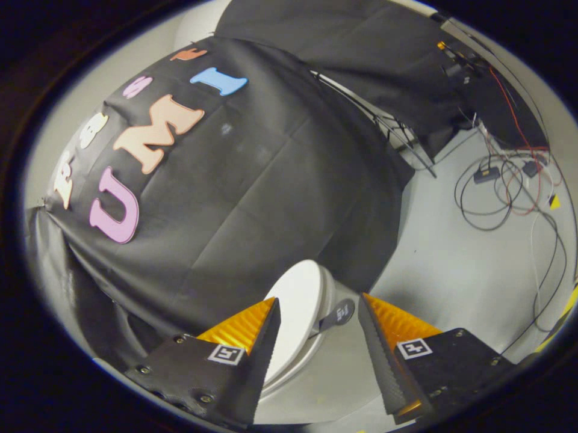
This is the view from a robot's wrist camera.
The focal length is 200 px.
cloth wall (x, y) - (241, 199)
floor in frame - yes
